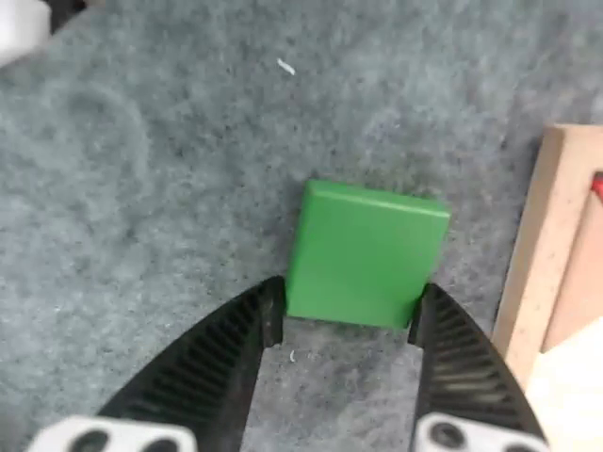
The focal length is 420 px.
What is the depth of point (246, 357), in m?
0.099
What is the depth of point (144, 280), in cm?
11.5
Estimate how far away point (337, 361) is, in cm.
12.9
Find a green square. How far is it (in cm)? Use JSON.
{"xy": [367, 244], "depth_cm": 10.3}
